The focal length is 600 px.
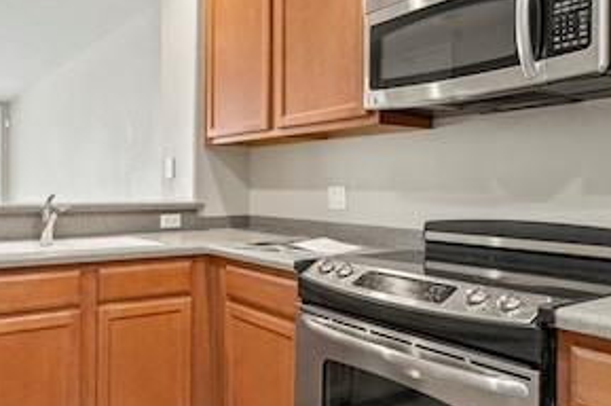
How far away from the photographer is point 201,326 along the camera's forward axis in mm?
2490

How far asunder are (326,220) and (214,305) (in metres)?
0.66

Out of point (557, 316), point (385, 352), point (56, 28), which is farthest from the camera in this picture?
point (56, 28)

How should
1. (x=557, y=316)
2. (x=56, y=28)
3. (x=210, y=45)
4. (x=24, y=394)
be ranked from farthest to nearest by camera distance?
1. (x=56, y=28)
2. (x=210, y=45)
3. (x=24, y=394)
4. (x=557, y=316)

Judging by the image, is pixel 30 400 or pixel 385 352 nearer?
pixel 385 352

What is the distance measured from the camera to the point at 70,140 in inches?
242

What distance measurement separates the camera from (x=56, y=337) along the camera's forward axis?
2.09m

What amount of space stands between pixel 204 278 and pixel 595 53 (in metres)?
1.64

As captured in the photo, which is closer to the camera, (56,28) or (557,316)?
(557,316)

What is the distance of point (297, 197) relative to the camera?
297 centimetres

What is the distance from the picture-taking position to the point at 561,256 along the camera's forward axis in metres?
1.93

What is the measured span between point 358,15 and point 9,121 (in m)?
7.95

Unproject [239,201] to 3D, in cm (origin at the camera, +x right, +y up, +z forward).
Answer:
(-37, 1, 324)

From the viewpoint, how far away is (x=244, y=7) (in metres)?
2.72

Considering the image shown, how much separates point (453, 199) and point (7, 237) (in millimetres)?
1889

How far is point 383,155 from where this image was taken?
100 inches

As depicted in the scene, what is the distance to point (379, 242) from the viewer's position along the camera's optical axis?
2.54 meters

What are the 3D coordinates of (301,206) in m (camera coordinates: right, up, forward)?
(-0.04, -0.01, 2.95)

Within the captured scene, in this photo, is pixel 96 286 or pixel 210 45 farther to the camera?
pixel 210 45

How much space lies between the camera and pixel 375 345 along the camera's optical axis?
1.67m

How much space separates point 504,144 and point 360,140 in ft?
2.23

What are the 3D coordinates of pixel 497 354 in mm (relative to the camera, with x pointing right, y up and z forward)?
(414, -330, 1416)

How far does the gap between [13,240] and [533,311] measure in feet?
7.02
